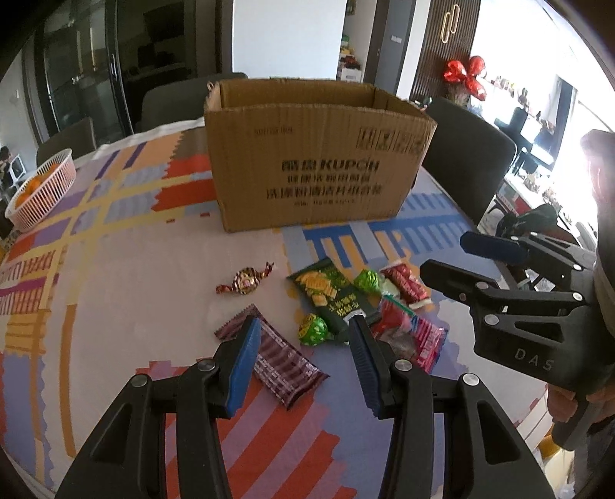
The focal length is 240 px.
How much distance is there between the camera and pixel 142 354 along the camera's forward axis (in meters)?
0.17

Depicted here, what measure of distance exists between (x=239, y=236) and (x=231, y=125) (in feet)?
0.44

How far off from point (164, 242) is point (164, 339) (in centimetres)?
12.6

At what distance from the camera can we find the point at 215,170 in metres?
0.20

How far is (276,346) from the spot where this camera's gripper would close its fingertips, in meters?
0.07

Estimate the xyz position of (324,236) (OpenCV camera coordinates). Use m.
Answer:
(0.024, -0.029, 0.280)

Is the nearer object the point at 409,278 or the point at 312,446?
the point at 312,446

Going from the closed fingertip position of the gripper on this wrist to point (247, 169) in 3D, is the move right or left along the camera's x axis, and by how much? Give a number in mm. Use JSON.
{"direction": "left", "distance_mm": 53}

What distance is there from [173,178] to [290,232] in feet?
0.78

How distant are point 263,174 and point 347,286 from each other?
13.4cm

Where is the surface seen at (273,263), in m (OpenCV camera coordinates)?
(-0.031, 0.002, 0.237)

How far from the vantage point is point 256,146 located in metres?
0.19

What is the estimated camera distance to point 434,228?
30.9 centimetres

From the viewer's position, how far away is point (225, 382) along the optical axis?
0.232ft

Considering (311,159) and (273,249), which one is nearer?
(311,159)

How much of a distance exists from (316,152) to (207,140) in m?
0.10

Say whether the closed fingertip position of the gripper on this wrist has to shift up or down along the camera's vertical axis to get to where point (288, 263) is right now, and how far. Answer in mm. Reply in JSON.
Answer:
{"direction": "up", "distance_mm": 32}

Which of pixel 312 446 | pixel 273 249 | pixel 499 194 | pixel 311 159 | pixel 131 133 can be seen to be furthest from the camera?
pixel 499 194

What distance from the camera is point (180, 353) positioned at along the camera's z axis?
18.3 centimetres

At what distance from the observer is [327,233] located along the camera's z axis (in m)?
0.28

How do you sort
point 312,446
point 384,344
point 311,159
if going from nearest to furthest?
1. point 384,344
2. point 312,446
3. point 311,159

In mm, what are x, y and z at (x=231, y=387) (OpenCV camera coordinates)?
(-25, 43, 69)

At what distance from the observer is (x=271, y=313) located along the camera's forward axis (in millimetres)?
217

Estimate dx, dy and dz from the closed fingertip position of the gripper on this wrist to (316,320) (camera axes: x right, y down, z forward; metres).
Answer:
(0.010, 0.014, 0.061)

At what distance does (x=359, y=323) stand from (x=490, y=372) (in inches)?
8.75

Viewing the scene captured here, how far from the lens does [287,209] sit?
25.7 cm

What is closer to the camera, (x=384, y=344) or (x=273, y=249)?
(x=384, y=344)
